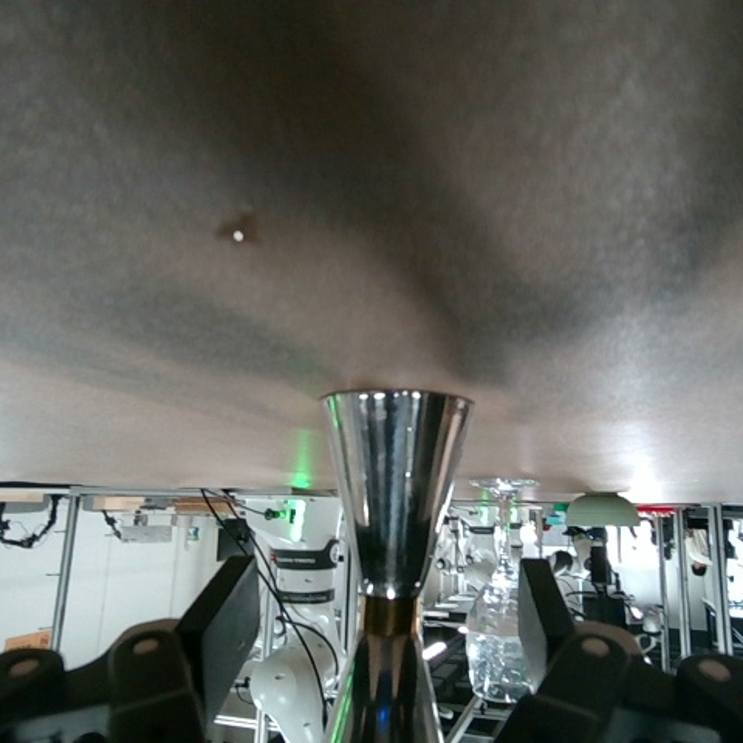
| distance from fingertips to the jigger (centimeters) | 5.5 |
